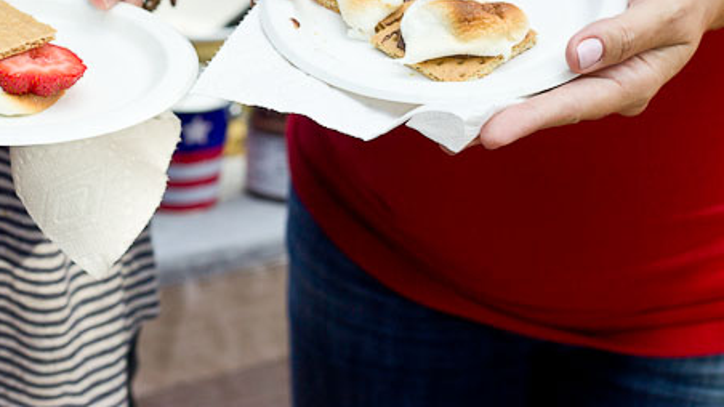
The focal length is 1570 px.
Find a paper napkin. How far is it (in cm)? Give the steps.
Position in the image: (327, 103)
Edge pixels: (212, 64), (478, 132)
Apparent span = √((478 − 212)² + (132 − 64)²) = 275 px
Actual span ≈ 13.4 cm
Depth = focal length × actual span ÷ apparent span = 1570 × 13.4 ÷ 275 = 76.5 cm
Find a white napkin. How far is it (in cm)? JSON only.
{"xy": [64, 173], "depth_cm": 78.1}
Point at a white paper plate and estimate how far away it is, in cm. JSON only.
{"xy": [84, 111], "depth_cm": 79.6}
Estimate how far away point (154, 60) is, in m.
0.826
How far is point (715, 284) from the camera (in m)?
0.830
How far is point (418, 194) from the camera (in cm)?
86.2
